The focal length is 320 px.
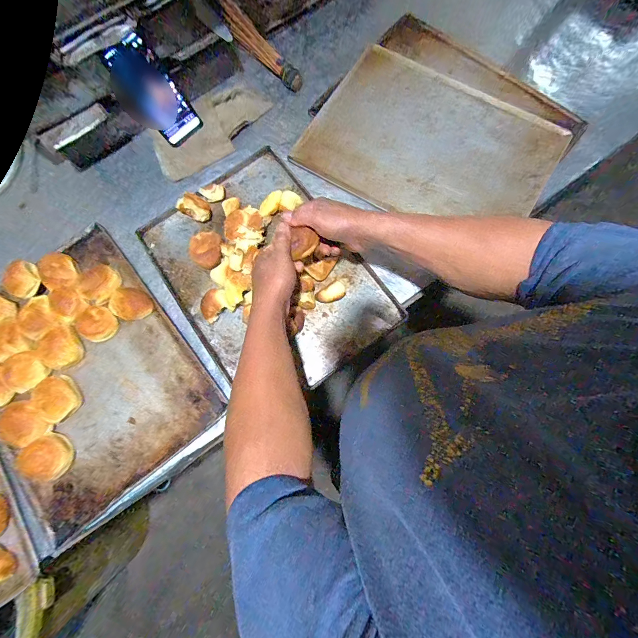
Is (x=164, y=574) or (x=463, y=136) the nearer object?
(x=463, y=136)

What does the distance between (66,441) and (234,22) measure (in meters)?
0.875

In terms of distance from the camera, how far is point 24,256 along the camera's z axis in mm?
608

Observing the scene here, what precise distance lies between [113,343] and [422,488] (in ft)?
1.878

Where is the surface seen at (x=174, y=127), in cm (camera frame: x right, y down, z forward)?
(-28.2, -37.4, 61.9)

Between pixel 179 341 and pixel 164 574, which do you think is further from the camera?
pixel 164 574

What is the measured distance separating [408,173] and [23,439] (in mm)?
812

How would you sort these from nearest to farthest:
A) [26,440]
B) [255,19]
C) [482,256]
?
[482,256], [26,440], [255,19]

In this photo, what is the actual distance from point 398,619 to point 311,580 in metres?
0.068

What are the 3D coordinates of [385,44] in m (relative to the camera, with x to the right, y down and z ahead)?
(0.148, -0.608, 0.704)

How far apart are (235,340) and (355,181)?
1.263 ft

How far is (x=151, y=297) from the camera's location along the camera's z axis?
0.580 meters

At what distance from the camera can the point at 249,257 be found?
56.2 centimetres

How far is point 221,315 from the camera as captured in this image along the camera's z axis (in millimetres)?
573

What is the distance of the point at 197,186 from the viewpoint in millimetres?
633

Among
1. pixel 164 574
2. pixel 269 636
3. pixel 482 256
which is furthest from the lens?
pixel 164 574

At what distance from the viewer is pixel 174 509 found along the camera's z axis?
51.10 inches

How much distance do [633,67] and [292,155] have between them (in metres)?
0.741

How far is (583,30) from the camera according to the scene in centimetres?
69.7

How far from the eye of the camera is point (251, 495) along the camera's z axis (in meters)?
0.268

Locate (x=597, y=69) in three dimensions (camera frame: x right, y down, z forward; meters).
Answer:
(0.597, -0.534, 0.681)

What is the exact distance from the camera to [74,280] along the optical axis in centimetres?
56.6

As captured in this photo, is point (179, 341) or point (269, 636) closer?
point (269, 636)
